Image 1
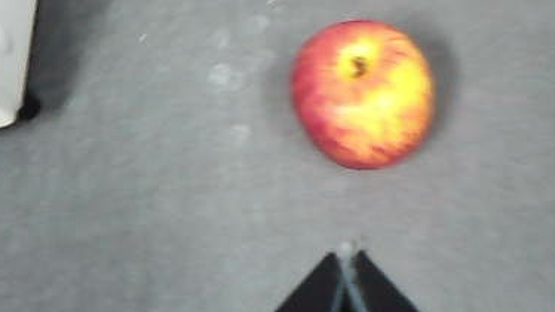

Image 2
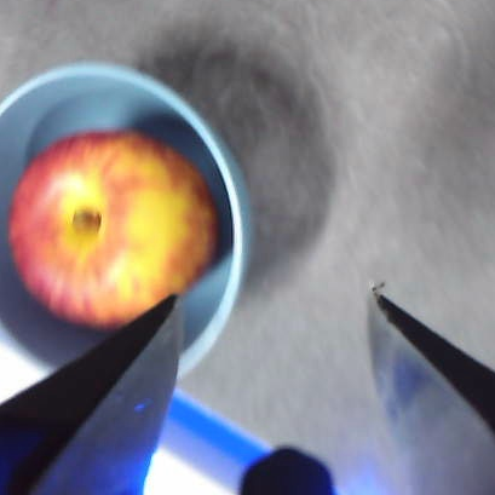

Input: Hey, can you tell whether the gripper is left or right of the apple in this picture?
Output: right
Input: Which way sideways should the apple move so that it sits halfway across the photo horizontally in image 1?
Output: left
